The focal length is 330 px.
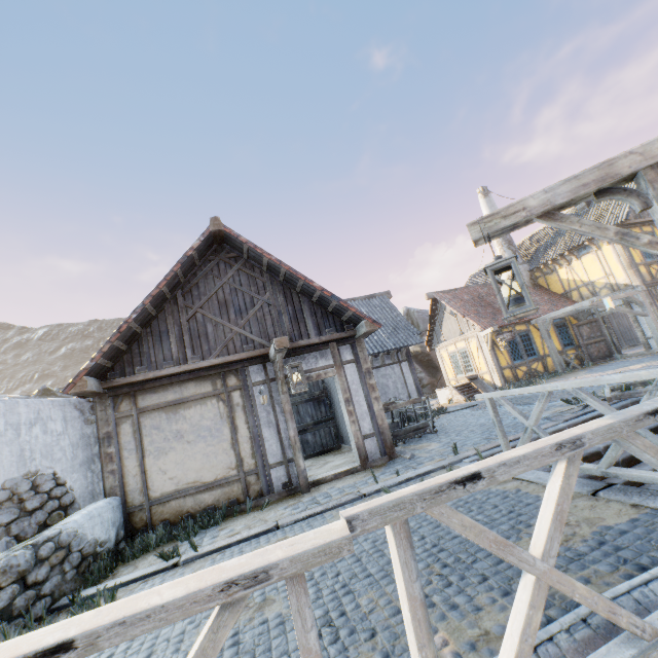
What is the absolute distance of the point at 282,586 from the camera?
132 inches

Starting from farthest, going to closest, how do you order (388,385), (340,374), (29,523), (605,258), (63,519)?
(605,258)
(388,385)
(340,374)
(63,519)
(29,523)

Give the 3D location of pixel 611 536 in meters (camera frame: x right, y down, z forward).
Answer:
(2.37, 1.74, 2.77)

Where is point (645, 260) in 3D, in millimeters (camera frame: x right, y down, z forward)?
(14647, -3168, 15242)

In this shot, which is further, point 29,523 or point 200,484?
point 200,484

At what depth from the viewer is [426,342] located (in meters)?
19.7

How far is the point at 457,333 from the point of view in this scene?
17531 mm

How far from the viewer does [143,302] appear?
20.8 ft

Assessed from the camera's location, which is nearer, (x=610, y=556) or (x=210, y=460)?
(x=610, y=556)

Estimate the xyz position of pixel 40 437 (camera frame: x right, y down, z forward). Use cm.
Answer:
(-468, 176, 534)

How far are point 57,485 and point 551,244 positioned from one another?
23.2 m

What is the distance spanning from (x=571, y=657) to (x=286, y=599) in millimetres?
2301

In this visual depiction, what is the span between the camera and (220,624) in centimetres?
121

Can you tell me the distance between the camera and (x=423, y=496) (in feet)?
4.91

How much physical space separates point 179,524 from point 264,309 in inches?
176

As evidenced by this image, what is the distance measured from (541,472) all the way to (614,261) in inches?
638

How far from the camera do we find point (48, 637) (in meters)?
1.10

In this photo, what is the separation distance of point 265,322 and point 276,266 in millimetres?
1273

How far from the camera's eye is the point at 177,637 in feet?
9.73

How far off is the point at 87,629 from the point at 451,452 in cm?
681

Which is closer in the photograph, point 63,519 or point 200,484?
point 63,519

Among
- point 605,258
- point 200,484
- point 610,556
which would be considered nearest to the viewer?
point 610,556

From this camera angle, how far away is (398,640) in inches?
89.2
